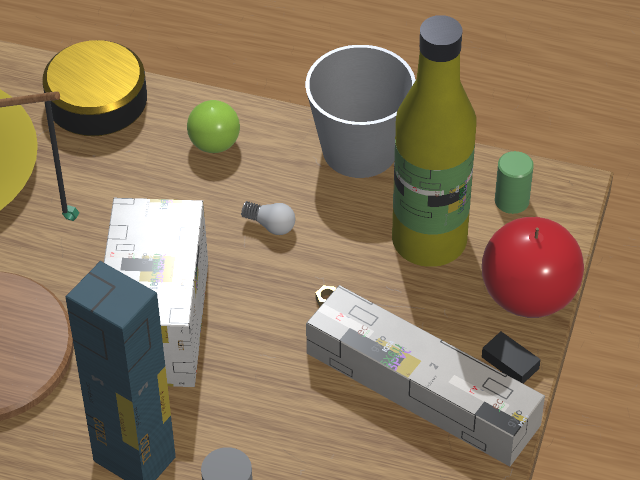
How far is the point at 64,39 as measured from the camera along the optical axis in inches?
110.67

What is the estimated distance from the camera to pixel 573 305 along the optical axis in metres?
1.56

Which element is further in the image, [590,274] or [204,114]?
[590,274]

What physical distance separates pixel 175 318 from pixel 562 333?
0.30 m

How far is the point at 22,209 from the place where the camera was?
5.325 feet

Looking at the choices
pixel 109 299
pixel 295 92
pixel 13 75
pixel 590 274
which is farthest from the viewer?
pixel 295 92

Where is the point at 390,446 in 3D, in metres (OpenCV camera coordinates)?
(0.052, 0.151, 1.477)

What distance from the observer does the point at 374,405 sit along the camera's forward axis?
4.920 ft

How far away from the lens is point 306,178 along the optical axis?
1642 millimetres

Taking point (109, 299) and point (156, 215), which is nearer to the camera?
point (109, 299)

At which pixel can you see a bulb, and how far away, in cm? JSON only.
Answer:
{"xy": [270, 216], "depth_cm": 158.7}

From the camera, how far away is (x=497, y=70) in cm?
276.7

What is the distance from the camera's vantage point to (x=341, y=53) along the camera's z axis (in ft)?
5.34

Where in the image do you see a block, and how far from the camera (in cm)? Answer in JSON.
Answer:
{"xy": [510, 357], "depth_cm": 151.2}

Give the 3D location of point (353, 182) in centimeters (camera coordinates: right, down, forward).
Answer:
(2.7, -4.7, 163.9)

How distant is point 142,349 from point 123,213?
8.05 inches

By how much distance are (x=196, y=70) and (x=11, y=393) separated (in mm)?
1327

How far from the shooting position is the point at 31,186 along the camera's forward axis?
64.51 inches

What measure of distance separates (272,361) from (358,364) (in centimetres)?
7.2
